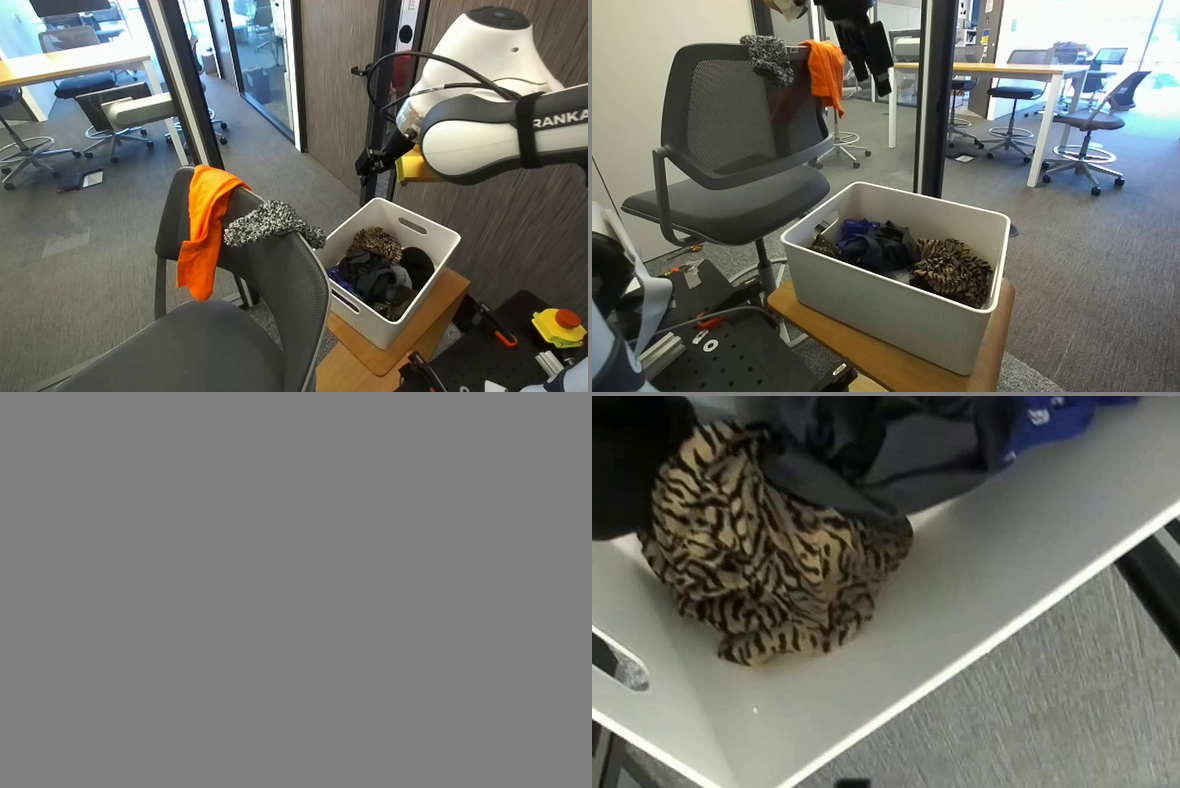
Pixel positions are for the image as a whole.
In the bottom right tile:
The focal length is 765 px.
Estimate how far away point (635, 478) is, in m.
0.463
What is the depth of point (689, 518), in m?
0.464
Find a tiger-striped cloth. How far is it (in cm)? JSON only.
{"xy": [764, 559], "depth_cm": 47.5}
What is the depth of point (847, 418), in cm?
39.8
